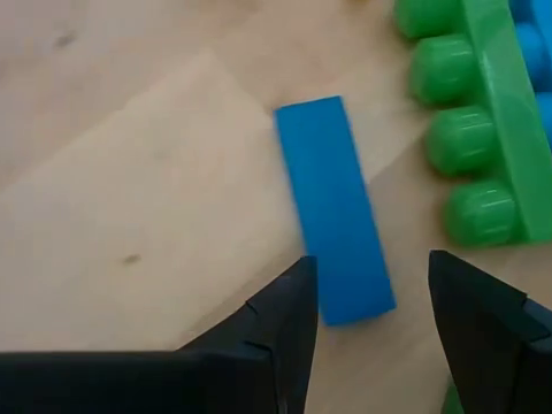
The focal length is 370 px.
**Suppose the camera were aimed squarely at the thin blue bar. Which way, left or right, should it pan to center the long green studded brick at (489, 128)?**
right

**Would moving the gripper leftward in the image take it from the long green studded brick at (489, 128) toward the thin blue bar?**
yes

